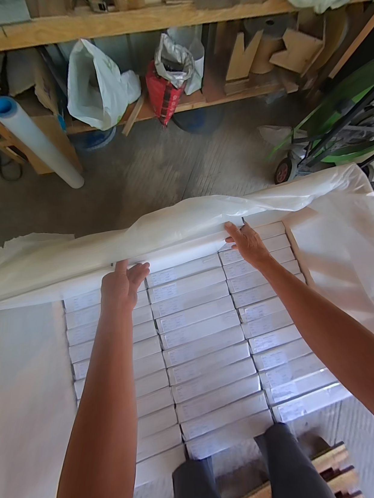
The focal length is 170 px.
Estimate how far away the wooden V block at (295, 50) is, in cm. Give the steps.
Endpoints: (306, 34), (286, 70)
Actual size ≈ 25.2 cm
Apparent size = √((306 - 286)² + (70 - 34)²) = 41 px
Depth = focal length × actual size / apparent size = 170 × 25.2 / 41 = 104.5 cm
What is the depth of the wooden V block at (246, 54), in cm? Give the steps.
Endpoints: (243, 32), (226, 81)
Actual size ≈ 31.8 cm
Apparent size = √((243 - 226)² + (81 - 32)²) = 52 px
Depth = focal length × actual size / apparent size = 170 × 31.8 / 52 = 104.0 cm
